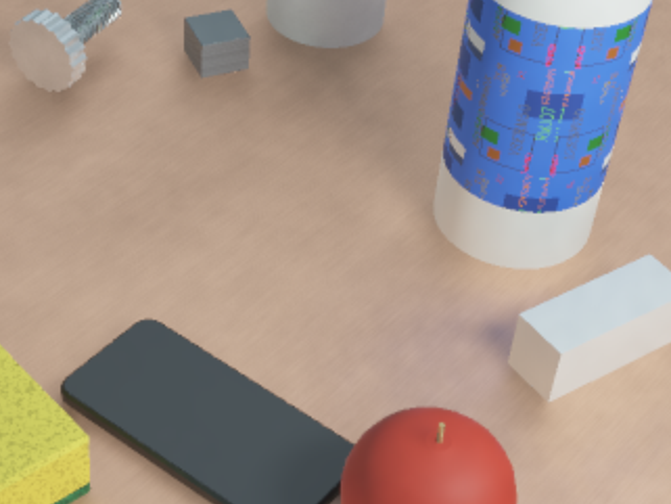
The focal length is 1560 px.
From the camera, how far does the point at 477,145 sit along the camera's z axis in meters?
0.808

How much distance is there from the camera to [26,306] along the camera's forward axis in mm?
794

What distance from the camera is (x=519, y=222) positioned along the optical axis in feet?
2.710

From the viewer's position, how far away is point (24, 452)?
0.674m

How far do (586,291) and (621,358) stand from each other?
40mm

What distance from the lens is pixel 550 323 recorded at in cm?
76.8

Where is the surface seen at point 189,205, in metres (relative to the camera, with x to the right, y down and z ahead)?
(-0.081, -0.025, 0.863)

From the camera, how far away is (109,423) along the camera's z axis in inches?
28.79

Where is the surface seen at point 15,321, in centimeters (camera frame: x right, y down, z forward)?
(-16.3, 3.5, 78.6)

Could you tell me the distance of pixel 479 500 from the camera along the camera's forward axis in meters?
0.649

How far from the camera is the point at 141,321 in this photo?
30.80 inches

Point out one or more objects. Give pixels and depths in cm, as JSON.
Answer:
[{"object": "phone", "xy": [212, 429], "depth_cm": 73.3}, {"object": "bolt", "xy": [61, 40], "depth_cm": 89.8}, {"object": "block", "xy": [598, 327], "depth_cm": 76.9}]
